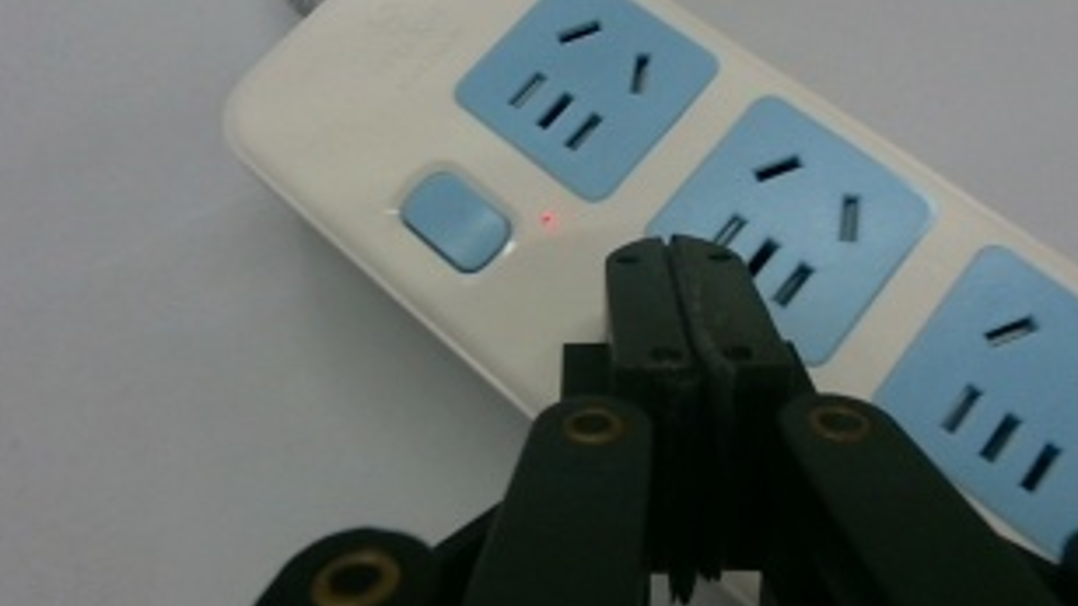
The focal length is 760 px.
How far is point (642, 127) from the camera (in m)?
0.12
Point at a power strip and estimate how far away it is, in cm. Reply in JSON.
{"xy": [498, 117], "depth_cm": 12.8}
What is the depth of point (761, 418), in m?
0.08
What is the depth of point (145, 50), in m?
0.17
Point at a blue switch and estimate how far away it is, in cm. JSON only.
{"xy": [453, 218], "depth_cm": 12.3}
